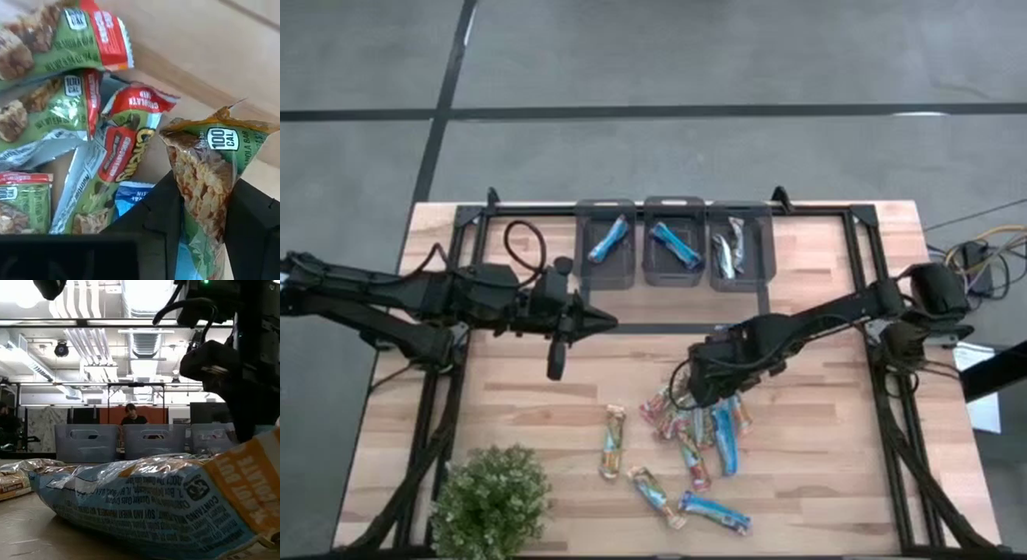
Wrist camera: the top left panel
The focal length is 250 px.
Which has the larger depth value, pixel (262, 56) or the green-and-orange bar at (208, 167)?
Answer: Pixel (262, 56)
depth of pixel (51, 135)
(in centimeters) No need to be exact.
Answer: 13 cm
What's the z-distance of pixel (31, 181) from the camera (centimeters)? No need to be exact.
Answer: 16 cm
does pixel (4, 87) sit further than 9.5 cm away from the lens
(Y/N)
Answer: Y
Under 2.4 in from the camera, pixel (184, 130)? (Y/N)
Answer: N
